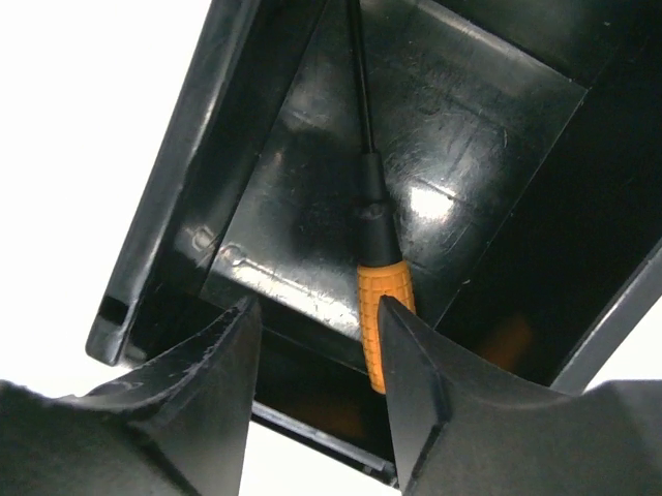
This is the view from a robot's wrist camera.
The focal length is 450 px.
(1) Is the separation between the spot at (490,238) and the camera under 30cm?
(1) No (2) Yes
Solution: 2
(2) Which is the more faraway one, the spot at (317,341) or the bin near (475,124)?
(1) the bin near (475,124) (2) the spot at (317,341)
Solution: 2
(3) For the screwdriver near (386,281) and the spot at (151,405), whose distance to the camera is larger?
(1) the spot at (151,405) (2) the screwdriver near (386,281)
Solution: 2
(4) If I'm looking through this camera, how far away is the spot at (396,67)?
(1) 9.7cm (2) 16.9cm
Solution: 2
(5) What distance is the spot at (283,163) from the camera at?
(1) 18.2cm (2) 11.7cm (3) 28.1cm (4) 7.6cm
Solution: 1
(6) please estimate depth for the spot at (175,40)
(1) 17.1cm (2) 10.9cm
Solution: 1
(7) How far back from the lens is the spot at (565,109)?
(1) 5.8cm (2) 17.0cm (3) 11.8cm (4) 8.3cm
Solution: 2
